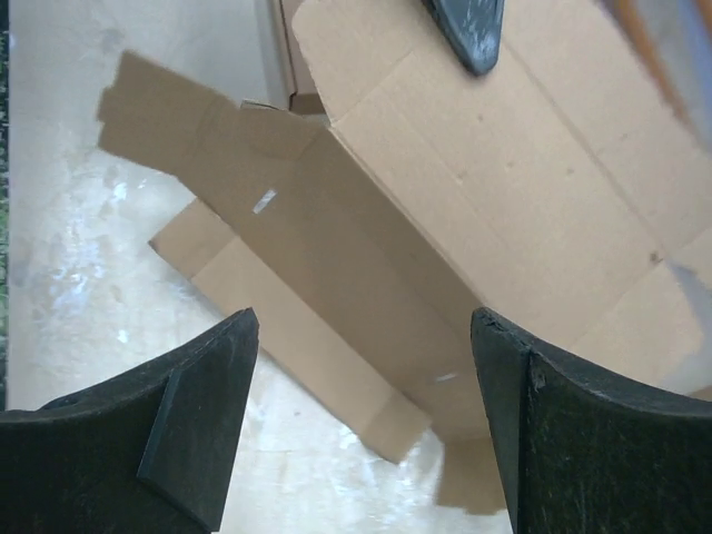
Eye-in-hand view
Q: Distance of point (100, 324) from camera < 20 cm? Return a boolean.
A: False
Q: Please report the distance between the lens and point (50, 170).
A: 32.1 cm
Q: Give the depth of point (438, 180) relative to the camera.
A: 21.4 cm
Q: How far would I have to move to get from point (300, 179) to point (50, 170) in a straight line?
A: 21.5 cm
Q: Estimate the depth separation of point (294, 362) relative to point (622, 179).
A: 10.5 cm
